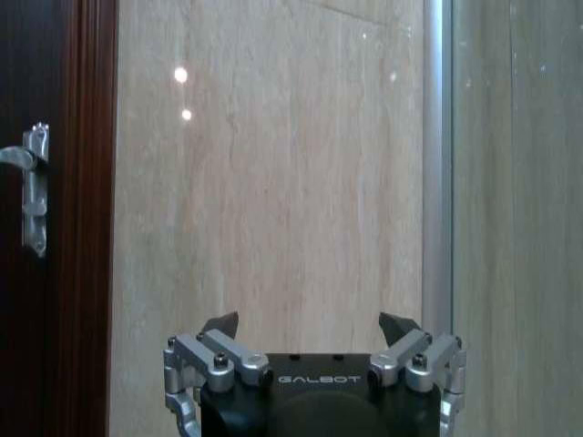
Find the distance between point (528, 89) and the camera. Give it in cm.
Approximately 64.5 cm.
Say the depth of point (12, 220). Give it in cm.
I'd estimate 42.8 cm.
Range to point (82, 403), in cm?
Maybe 34.8 cm.
What is the distance between the camera and point (418, 267), in cm?
Roughly 54.1 cm.
